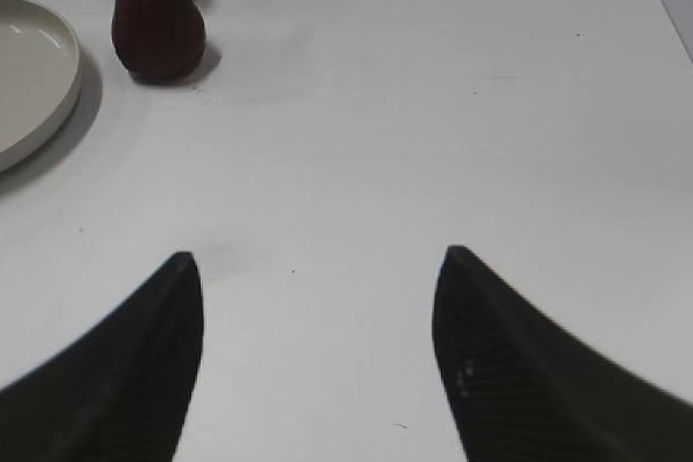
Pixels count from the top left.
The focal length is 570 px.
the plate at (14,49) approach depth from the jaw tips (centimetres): 36.9
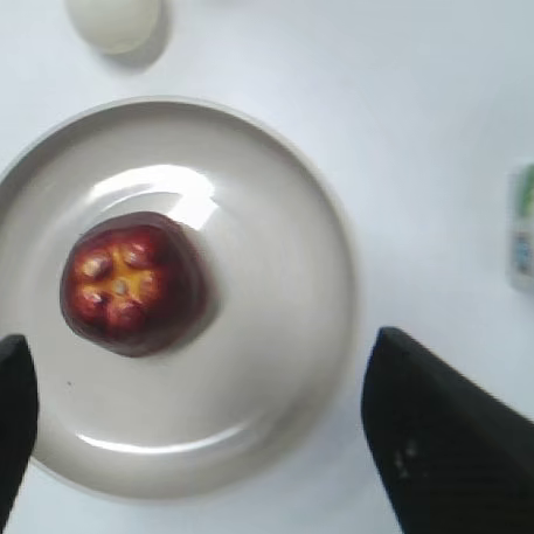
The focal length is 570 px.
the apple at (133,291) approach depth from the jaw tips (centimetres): 14.5
